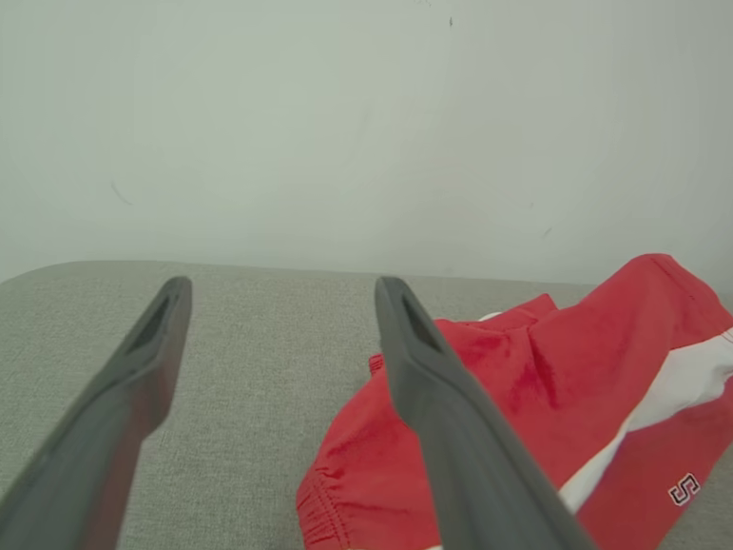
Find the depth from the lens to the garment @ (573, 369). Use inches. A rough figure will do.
10 in

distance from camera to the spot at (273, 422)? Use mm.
263 mm

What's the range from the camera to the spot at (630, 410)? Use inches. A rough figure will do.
9 in

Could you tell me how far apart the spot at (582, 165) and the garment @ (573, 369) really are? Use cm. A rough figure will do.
40 cm

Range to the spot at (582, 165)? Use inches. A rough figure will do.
23 in

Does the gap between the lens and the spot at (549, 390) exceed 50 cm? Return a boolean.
false

